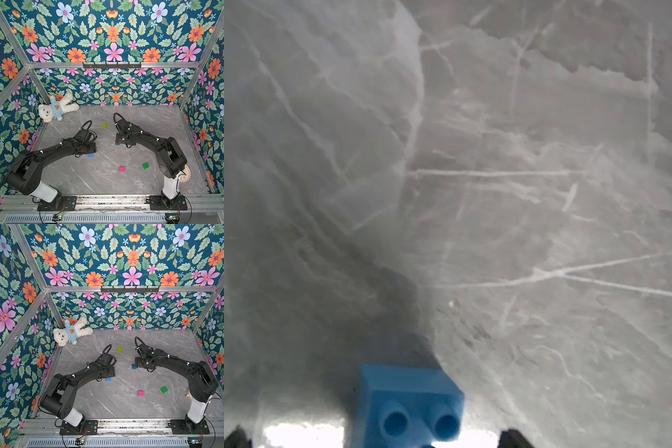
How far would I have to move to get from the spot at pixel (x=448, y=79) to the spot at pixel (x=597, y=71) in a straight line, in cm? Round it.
6 cm
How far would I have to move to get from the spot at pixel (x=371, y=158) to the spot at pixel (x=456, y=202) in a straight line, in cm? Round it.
3 cm
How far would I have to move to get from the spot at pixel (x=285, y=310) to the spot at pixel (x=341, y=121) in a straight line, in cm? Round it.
6 cm
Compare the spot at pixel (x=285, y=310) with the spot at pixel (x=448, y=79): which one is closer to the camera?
The spot at pixel (x=285, y=310)
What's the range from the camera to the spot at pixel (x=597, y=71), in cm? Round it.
15 cm
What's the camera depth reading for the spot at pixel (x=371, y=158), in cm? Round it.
12 cm
